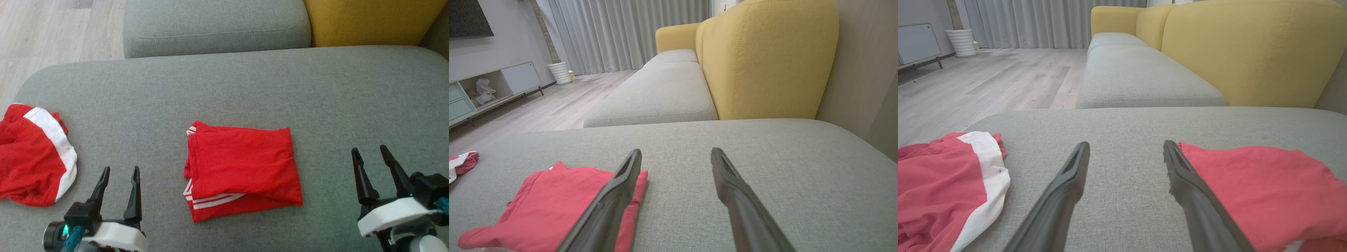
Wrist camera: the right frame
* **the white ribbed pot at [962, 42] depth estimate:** 2628 mm
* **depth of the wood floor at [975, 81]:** 1793 mm
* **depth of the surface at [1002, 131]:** 376 mm
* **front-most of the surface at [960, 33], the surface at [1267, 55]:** the surface at [1267, 55]
